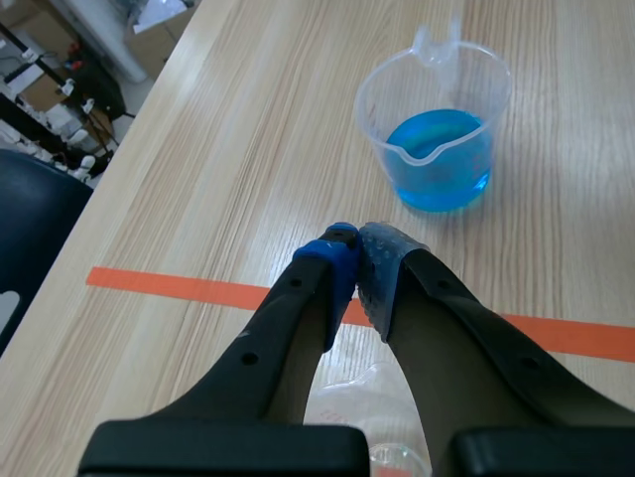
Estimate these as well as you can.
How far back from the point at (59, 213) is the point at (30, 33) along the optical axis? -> 131 cm
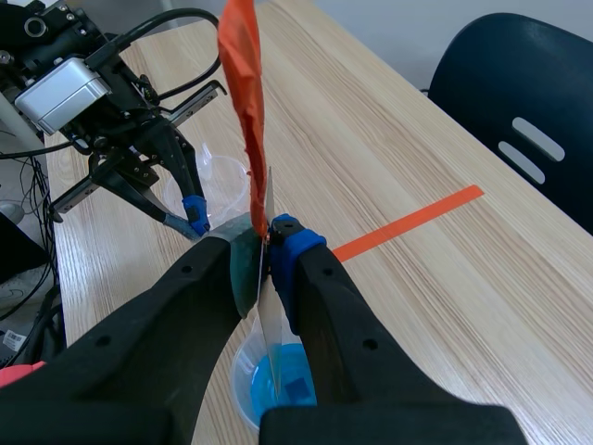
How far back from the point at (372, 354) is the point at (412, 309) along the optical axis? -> 33 cm
